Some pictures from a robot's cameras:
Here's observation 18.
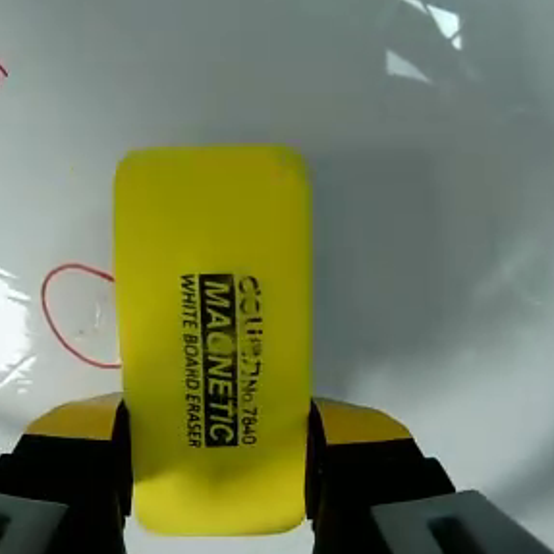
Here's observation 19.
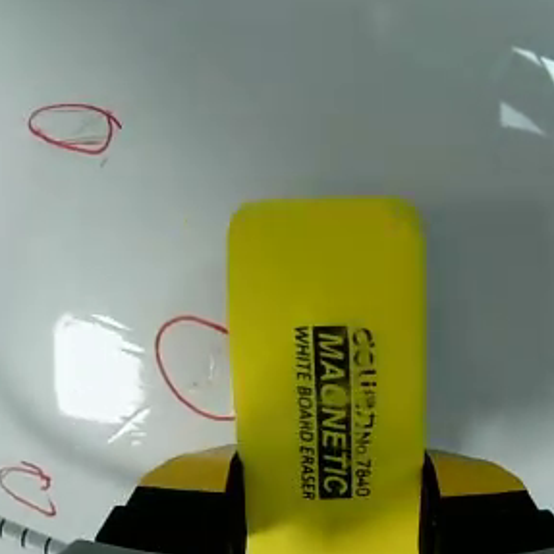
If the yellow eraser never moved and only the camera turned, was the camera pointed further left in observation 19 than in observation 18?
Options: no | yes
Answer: yes
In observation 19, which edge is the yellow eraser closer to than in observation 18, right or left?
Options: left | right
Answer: right
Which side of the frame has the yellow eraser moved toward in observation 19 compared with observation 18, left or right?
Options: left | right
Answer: right
